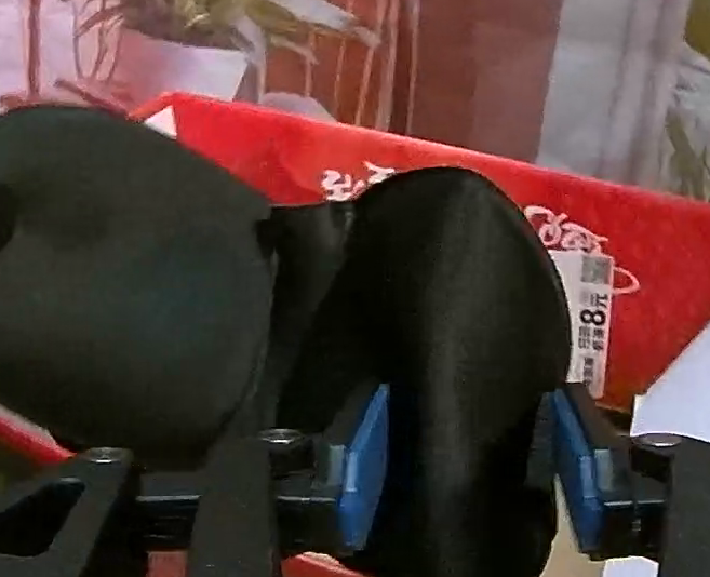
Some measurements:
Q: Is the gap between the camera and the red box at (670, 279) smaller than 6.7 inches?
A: No.
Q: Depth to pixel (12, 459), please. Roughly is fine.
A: The camera is 8 inches from pixel (12, 459).
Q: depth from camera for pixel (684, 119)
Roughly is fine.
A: I'd estimate 23 inches.
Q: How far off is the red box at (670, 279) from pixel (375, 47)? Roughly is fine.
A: Roughly 15 inches.
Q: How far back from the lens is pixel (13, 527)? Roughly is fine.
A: Roughly 3 inches from the viewpoint.
